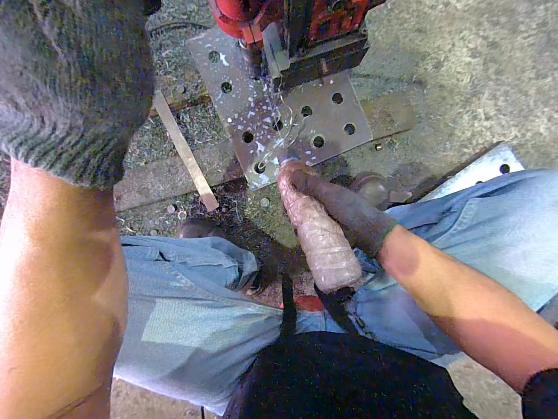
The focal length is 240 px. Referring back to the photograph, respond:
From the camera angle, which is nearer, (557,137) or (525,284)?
(525,284)

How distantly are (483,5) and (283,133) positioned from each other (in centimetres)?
64.1

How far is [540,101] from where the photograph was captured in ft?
2.099

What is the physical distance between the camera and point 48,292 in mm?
150

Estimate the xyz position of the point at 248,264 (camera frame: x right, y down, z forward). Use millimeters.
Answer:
(-63, 114, 501)

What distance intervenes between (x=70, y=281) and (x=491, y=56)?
3.139 ft

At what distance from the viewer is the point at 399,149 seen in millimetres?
638

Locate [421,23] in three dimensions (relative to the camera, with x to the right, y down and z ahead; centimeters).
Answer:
(37.2, -48.7, 62.9)

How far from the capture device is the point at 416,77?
0.634 metres

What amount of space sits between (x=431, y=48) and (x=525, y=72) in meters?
0.252

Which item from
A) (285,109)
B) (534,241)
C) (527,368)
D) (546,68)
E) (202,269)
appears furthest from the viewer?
(546,68)

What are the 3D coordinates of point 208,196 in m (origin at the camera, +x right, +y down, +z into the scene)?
(-0.178, -0.033, 0.608)

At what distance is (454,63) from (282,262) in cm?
69.5

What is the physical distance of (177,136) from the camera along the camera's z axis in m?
0.589

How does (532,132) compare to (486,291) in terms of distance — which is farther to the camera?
(532,132)

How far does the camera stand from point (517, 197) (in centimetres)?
27.1

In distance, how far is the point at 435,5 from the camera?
628 millimetres

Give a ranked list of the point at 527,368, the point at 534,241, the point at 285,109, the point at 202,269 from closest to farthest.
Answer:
the point at 527,368 → the point at 534,241 → the point at 202,269 → the point at 285,109

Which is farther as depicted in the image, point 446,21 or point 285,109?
point 446,21

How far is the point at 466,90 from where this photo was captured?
63.7 cm

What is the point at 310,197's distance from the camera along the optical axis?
0.337 metres

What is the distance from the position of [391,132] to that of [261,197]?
0.368 m

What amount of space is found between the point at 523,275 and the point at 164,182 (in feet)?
2.196
